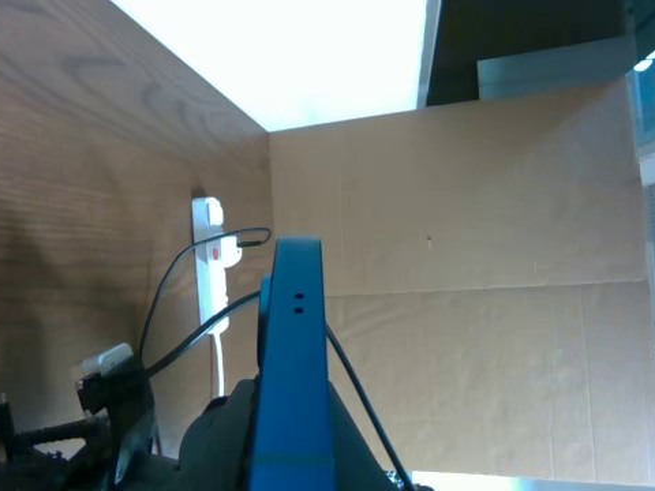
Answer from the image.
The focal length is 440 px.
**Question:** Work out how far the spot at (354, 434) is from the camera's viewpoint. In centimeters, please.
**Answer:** 6.9 centimeters

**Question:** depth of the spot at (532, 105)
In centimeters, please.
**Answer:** 96.0 centimeters

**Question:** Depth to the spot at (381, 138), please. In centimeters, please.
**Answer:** 102.4 centimeters

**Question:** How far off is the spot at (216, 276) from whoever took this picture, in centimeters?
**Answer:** 65.7 centimeters

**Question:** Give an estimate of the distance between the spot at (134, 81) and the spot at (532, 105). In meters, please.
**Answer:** 0.799 meters

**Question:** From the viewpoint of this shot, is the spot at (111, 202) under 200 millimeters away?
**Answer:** no

